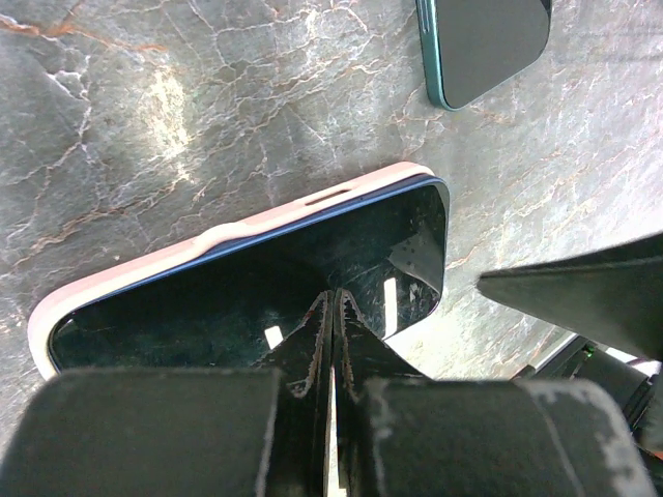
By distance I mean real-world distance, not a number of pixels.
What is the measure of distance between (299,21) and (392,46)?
39 mm

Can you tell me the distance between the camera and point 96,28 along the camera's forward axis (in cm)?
9.4

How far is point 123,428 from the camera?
0.104ft

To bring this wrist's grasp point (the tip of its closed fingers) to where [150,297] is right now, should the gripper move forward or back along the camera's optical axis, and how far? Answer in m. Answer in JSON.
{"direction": "back", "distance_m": 0.036}

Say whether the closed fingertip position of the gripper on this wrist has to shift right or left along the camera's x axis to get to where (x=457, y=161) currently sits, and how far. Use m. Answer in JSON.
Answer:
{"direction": "right", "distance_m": 0.059}

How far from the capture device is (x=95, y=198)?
0.107 meters

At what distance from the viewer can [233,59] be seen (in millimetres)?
114

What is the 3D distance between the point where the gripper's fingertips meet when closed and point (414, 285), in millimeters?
47

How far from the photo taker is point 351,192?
148 millimetres

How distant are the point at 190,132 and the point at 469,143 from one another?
5.19 inches

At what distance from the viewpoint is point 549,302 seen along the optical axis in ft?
0.571

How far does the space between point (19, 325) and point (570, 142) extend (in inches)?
11.28

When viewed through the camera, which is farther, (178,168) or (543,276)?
(543,276)

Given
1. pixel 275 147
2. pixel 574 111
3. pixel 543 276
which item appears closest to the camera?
pixel 275 147

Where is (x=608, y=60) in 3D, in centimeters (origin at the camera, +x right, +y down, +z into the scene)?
(16.3, -11.4, 24.1)

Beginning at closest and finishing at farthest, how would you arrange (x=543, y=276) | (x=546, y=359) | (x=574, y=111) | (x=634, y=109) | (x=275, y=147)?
(x=275, y=147) → (x=543, y=276) → (x=574, y=111) → (x=634, y=109) → (x=546, y=359)

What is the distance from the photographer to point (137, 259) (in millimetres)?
119

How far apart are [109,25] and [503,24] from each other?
148 millimetres

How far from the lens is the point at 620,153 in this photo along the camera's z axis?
307 mm

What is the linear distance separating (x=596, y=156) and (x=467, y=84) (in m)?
0.176

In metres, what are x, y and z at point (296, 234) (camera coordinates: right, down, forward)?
(-0.013, -0.005, 0.132)

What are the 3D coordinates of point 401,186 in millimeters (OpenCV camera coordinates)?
(24, -24, 152)

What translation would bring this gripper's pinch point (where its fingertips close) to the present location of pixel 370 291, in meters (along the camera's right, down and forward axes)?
(0.015, -0.002, 0.015)

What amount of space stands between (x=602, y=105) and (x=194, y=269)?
0.274 m

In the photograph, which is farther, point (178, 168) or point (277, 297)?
point (277, 297)

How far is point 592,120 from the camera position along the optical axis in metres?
0.259

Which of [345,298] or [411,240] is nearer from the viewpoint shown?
[345,298]
